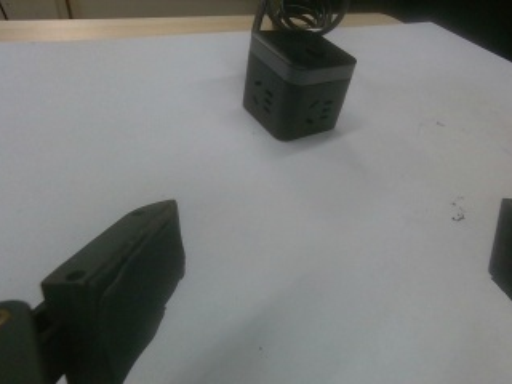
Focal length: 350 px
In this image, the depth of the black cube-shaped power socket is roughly 21.8 cm.
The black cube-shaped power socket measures 7.2 cm across.
